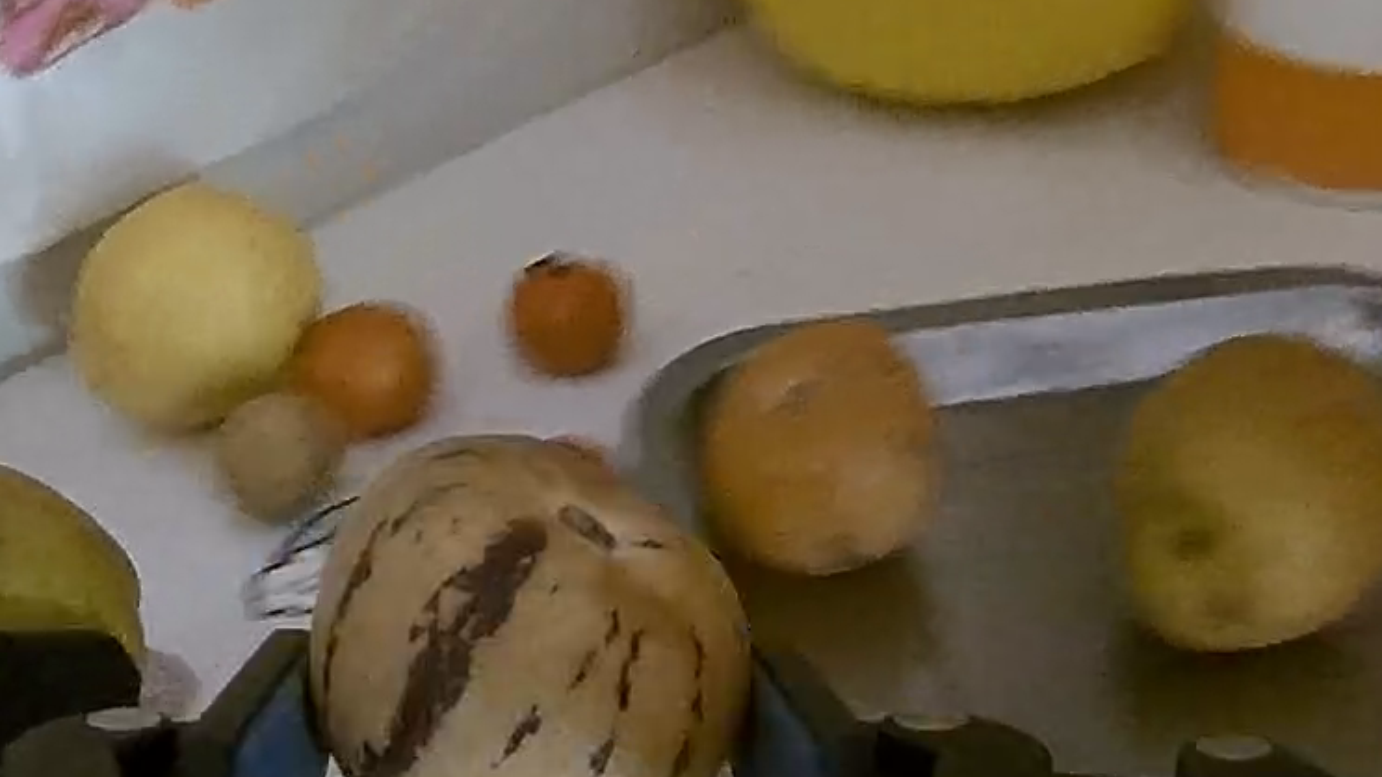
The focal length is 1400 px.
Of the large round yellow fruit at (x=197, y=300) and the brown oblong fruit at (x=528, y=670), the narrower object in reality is the brown oblong fruit.
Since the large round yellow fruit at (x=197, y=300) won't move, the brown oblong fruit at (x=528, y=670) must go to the left in the image to meet it.
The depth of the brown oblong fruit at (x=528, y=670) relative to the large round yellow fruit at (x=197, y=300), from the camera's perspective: closer.
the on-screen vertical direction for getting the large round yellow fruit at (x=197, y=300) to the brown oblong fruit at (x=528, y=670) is down
